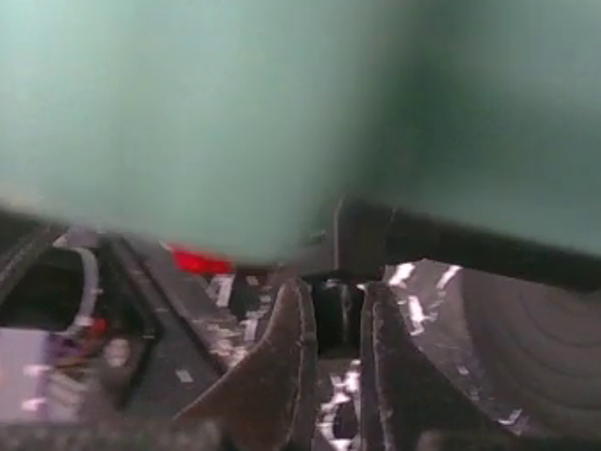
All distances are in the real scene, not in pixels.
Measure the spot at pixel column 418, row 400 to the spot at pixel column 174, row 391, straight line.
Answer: 37.8 cm
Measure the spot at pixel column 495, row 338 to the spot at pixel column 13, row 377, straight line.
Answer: 48.4 cm
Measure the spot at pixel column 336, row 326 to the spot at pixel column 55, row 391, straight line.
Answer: 49.1 cm
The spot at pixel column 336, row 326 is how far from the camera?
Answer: 11.9 cm
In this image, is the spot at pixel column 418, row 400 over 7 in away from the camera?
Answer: no
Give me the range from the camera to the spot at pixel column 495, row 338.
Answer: 27.3 cm
